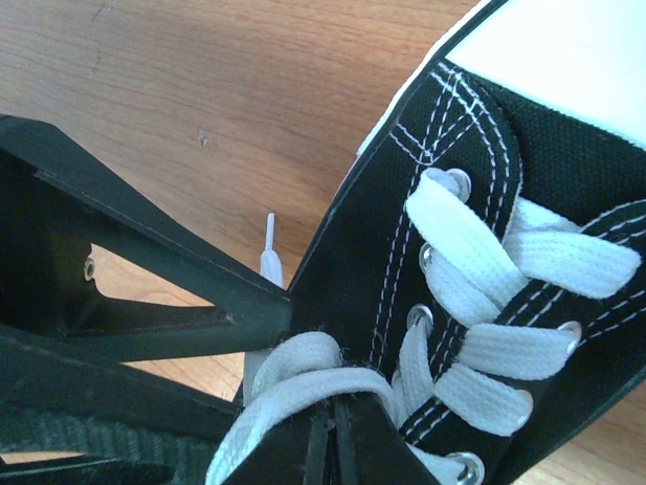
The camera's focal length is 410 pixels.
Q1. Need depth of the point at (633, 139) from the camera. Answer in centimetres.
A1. 7.3 cm.

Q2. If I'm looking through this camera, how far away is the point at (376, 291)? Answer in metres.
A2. 0.108 m.

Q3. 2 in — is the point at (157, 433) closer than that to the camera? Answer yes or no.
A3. No.

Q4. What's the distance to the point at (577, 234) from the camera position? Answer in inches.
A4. 2.9 in.

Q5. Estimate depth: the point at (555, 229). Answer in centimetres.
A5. 7.8 cm.

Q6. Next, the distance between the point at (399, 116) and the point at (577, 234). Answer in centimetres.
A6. 5.4 cm.

